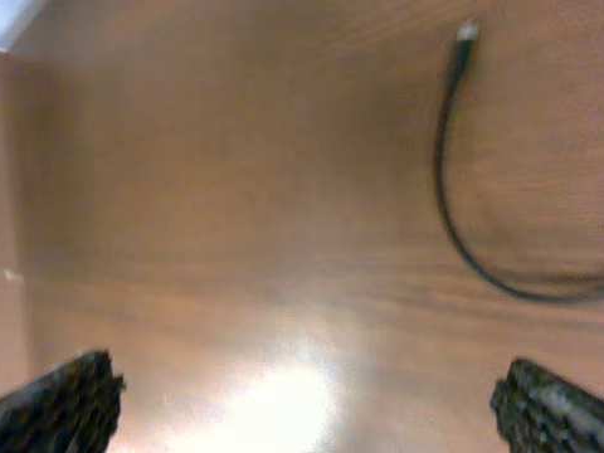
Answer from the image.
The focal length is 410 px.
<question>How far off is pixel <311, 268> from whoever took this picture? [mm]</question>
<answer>303 mm</answer>
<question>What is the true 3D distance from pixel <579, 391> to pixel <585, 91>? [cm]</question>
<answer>16.6 cm</answer>
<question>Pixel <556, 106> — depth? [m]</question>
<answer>0.193 m</answer>
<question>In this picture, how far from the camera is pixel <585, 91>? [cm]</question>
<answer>18.5 cm</answer>
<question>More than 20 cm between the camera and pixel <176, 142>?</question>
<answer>Yes</answer>
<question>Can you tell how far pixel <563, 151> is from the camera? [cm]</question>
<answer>19.2 cm</answer>
